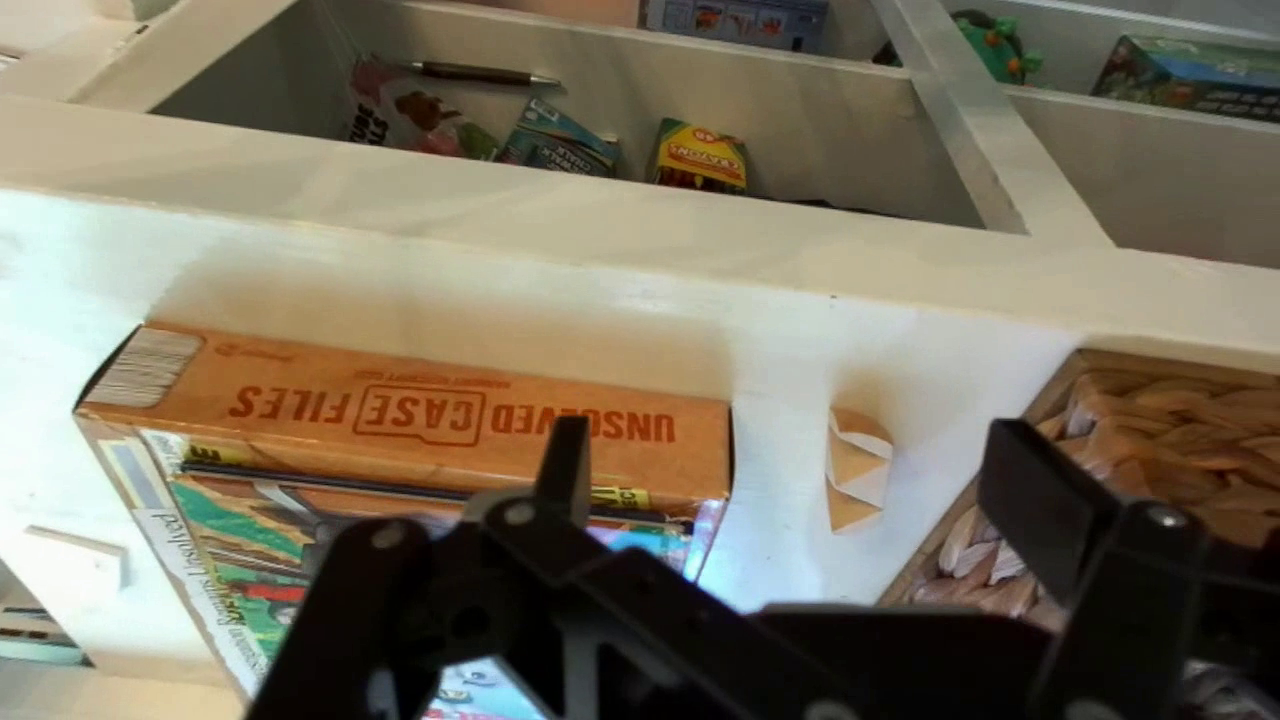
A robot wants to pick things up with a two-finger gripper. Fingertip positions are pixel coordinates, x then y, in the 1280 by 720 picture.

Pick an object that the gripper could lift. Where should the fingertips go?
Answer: [[802, 463], [904, 459]]

